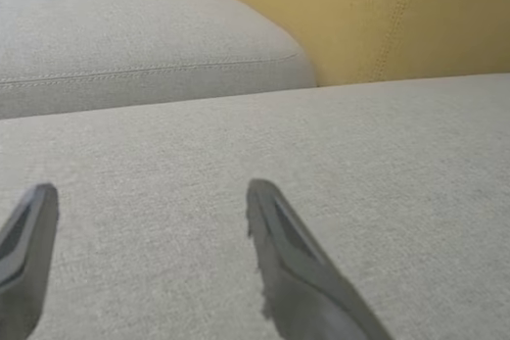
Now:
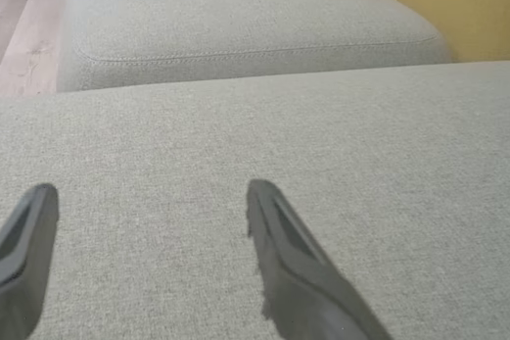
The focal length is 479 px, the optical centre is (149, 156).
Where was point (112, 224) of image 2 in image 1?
out of view
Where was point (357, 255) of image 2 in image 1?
out of view
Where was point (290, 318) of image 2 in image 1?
on the gripper
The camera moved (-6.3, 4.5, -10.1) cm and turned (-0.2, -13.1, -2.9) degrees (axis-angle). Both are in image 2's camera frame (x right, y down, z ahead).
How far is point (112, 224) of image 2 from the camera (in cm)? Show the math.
In image 1: out of view, so can't triangulate
Depth by eye ~ 28.4 cm
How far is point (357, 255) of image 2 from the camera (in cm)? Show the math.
In image 1: out of view, so can't triangulate
Depth by eye ~ 25.3 cm
